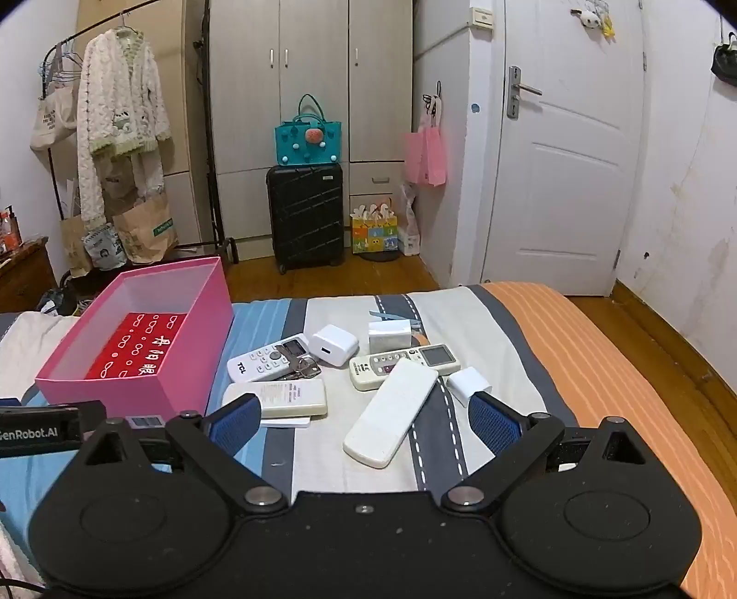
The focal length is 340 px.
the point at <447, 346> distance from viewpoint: 18.0 inches.
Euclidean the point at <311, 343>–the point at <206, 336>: 5.6 inches.
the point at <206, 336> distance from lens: 16.4 inches.
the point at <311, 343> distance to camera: 17.3 inches.
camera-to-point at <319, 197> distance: 60.5 inches.
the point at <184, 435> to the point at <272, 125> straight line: 69.0 inches.
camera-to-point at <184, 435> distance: 3.0 inches.
